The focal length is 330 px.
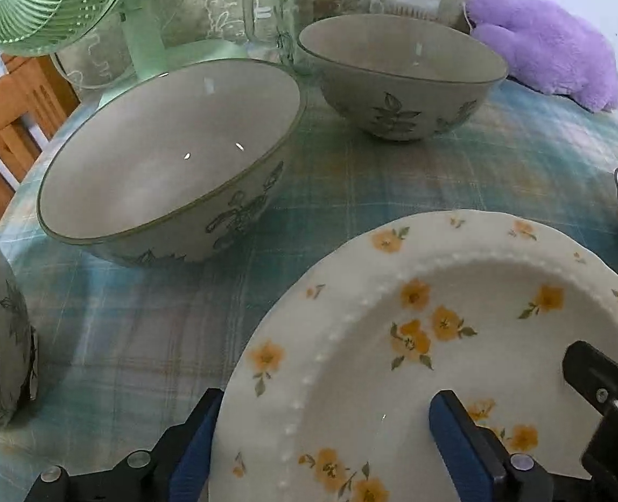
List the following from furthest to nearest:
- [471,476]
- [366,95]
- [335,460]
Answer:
1. [366,95]
2. [335,460]
3. [471,476]

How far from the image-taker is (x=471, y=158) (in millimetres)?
197

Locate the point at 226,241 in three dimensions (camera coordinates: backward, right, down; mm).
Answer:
(-129, -33, -4)

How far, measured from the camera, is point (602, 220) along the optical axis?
166mm

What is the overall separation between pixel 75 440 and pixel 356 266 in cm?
15.5

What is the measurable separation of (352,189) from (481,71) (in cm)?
11.6

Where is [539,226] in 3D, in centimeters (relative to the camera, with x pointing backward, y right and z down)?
(-12.2, 10.2, -1.5)

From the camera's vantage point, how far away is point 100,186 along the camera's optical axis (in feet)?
0.468

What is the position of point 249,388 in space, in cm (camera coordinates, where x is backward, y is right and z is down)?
(-9.5, -1.9, 4.2)

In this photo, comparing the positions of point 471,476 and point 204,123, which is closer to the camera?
point 471,476

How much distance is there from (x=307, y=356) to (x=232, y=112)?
0.125 m

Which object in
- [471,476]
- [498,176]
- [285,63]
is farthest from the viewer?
[285,63]

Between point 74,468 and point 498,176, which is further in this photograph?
point 498,176

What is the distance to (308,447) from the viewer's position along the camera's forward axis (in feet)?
0.292

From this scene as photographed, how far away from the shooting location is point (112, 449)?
109 mm

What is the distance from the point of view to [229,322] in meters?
0.141

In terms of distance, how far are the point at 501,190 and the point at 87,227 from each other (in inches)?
8.91

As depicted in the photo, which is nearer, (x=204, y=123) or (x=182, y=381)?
(x=182, y=381)

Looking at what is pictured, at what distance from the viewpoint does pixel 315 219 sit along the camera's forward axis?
0.171 metres

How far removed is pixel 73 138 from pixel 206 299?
0.376 ft

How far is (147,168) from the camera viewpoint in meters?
0.163

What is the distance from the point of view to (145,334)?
0.141m

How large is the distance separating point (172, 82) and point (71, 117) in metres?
0.274
